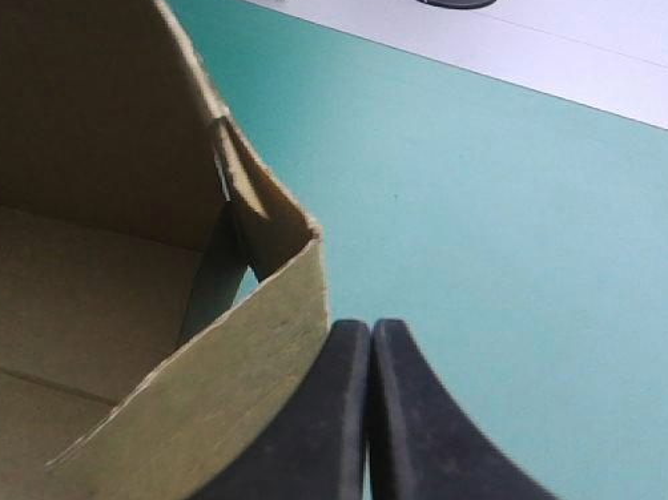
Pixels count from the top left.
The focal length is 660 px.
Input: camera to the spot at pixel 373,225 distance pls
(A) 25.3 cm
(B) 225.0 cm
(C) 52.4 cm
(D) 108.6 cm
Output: C
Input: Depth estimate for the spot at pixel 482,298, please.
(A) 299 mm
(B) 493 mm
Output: B
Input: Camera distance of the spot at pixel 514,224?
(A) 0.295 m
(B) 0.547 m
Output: B
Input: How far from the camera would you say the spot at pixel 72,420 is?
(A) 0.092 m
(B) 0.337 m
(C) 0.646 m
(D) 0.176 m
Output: B
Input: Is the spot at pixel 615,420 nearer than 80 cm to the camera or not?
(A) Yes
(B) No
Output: A
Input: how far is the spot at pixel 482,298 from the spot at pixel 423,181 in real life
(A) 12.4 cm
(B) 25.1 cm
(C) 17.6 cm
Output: A
